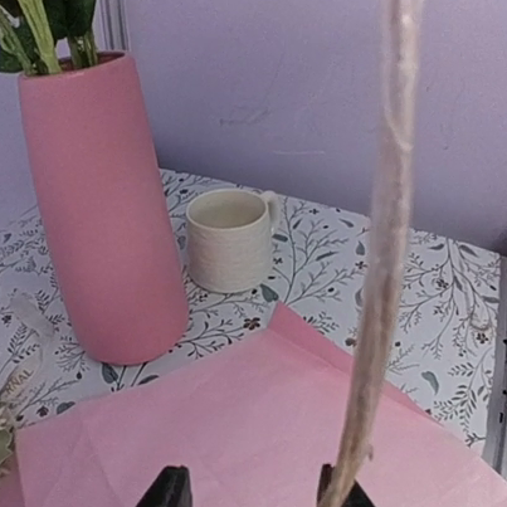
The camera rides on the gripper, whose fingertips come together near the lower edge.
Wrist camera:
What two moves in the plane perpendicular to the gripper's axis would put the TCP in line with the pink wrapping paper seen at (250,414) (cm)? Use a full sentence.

The sideways and vertical offset from the gripper's axis to the pink wrapping paper seen at (250,414) is 0.4 cm left and 18.1 cm down.

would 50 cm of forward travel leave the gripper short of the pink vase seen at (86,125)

no

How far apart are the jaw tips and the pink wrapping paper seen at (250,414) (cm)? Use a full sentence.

The separation between the fingertips and the pink wrapping paper seen at (250,414) measures 27.4 cm.

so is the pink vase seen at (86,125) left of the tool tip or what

yes

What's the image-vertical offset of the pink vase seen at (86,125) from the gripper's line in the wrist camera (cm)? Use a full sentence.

The TCP, moving up or down in the tool frame to center on the pink vase seen at (86,125), needs to go 6.1 cm up.

